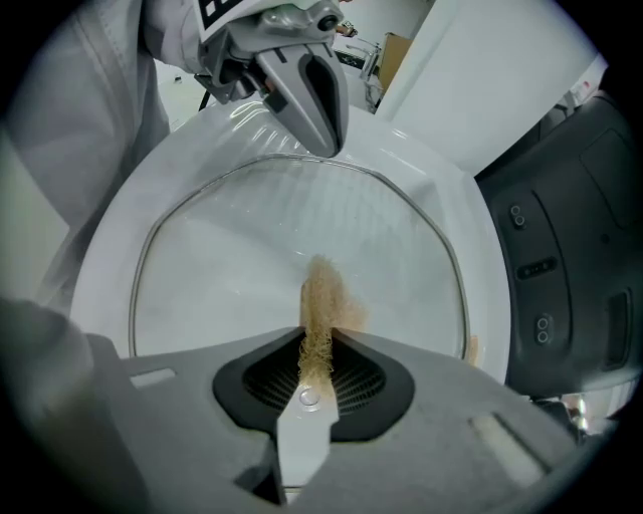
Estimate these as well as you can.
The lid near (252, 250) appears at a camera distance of 0.134 m.
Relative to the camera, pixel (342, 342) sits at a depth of 0.086 m.
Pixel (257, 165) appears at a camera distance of 0.149 m.
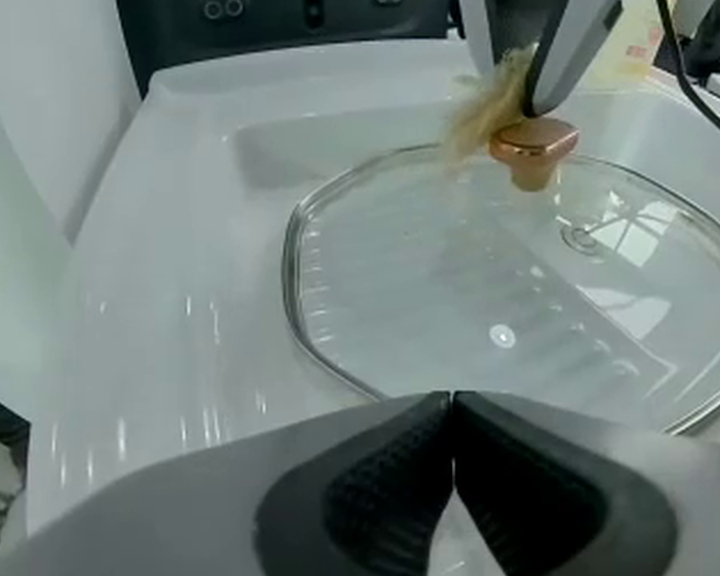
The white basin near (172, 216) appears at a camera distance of 0.191 m.
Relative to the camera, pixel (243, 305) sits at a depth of 0.177 m.
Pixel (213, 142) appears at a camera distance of 0.247 m.
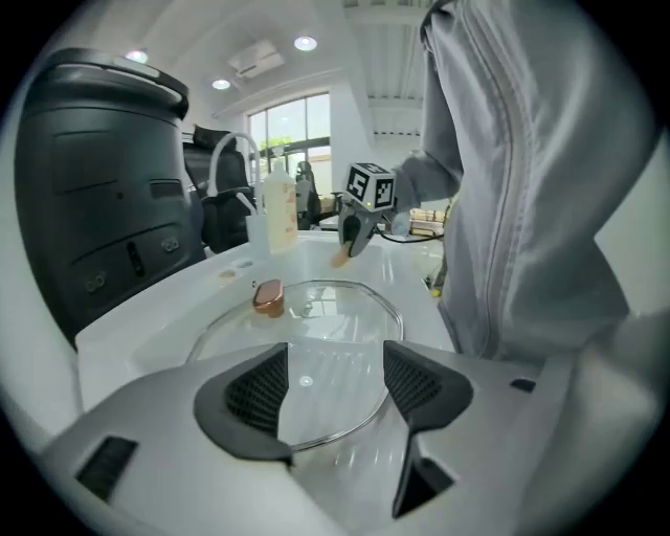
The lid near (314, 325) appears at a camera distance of 0.245 m.
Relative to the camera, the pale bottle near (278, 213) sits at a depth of 0.446 m.
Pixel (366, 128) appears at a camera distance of 3.535 m.
